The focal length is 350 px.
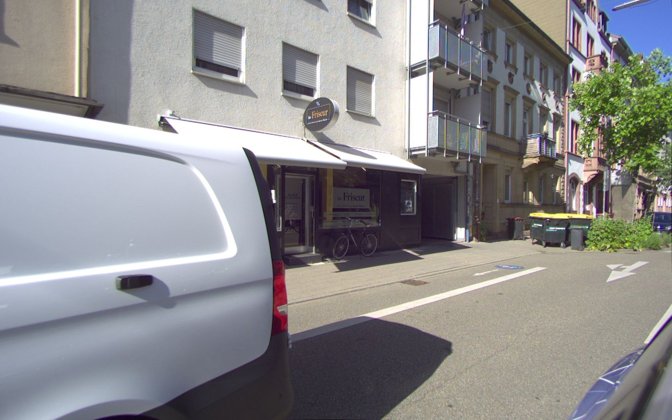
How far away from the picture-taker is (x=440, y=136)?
11.1 metres

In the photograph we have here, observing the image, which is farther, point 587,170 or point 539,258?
point 587,170

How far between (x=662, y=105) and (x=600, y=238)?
538cm

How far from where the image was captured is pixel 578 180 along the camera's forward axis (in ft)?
83.0

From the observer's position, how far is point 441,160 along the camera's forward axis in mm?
13528

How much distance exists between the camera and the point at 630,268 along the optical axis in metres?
9.03

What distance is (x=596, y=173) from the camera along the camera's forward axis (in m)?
25.4

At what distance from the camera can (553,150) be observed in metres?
18.6

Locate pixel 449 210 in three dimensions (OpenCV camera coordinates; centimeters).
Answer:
(520, 21, 1526)

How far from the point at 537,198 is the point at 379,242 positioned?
13728 mm

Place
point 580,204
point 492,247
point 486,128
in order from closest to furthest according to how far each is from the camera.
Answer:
point 492,247 < point 486,128 < point 580,204

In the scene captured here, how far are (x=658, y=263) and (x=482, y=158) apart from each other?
7113 millimetres

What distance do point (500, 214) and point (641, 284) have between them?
9753 millimetres

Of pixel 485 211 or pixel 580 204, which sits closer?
pixel 485 211

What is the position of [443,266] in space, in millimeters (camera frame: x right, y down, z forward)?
(2980, 1540, 9255)

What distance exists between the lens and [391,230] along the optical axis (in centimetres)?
1162

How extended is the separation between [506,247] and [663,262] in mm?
4331

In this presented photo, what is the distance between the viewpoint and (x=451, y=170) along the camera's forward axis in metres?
14.0

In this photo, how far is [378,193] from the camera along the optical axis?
450 inches

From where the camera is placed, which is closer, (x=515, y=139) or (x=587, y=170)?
(x=515, y=139)

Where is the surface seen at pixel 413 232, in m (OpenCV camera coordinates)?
(2.92, 0.91, 12.33)

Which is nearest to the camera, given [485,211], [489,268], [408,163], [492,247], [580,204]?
[489,268]

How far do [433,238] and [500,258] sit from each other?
4.72m
